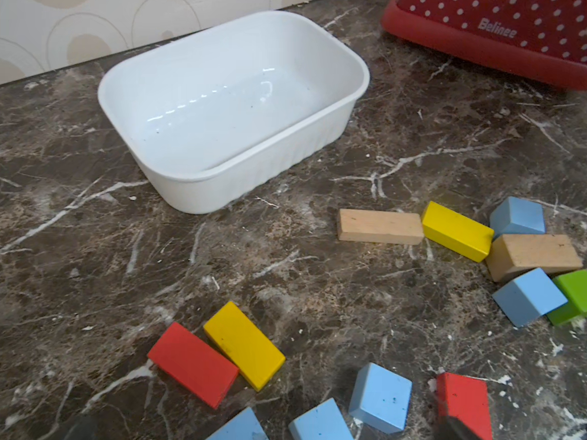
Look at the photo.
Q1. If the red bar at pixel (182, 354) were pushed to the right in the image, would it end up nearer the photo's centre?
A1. yes

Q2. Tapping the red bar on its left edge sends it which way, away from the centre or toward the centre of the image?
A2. toward the centre

